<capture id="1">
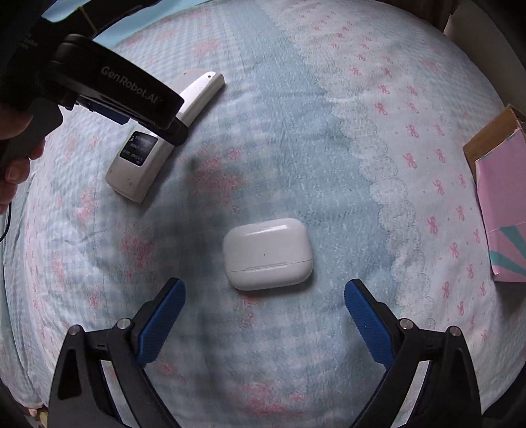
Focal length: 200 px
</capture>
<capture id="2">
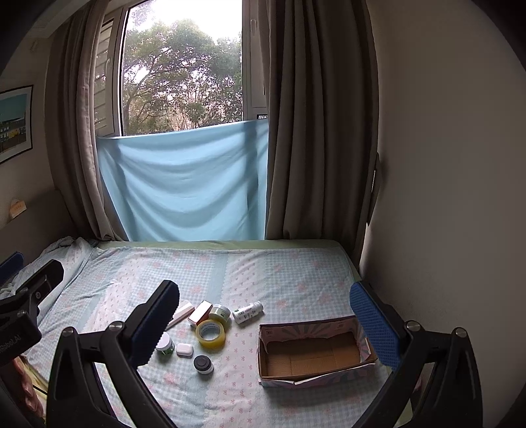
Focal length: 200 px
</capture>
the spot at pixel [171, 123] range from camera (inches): 40.4
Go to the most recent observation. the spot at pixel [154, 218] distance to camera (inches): 50.3
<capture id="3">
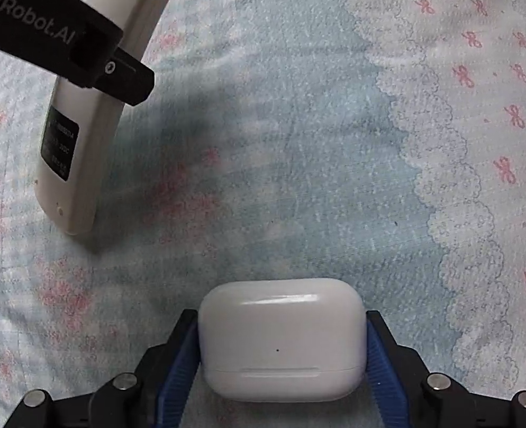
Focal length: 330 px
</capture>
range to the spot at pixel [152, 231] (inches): 6.3
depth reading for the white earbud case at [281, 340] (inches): 3.8
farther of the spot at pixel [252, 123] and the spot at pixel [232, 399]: spot at pixel [252, 123]
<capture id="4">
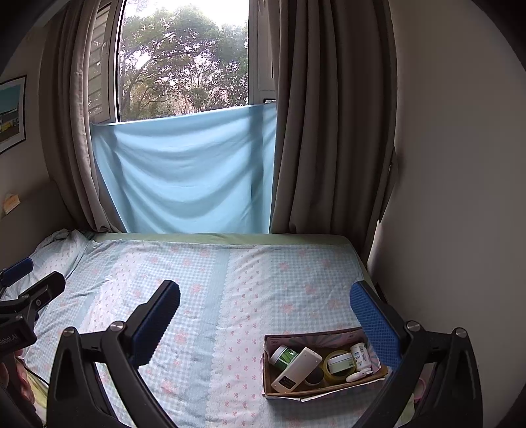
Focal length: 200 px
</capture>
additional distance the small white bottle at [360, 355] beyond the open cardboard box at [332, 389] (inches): 3.9
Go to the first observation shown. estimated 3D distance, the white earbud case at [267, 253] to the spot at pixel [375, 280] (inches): 3.3
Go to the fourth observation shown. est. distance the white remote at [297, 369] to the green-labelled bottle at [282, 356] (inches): 2.3
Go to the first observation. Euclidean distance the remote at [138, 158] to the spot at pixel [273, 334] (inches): 7.1
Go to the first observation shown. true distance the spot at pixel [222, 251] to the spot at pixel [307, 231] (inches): 2.4
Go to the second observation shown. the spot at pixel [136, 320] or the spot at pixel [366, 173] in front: spot at pixel [136, 320]
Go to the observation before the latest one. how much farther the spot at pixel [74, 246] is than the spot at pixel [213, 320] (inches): 2.4
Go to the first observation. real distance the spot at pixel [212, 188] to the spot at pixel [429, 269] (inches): 7.6
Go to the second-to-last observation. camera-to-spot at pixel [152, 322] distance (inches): 5.9
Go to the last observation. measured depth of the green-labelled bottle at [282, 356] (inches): 17.7
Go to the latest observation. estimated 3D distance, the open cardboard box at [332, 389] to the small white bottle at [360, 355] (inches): 6.0
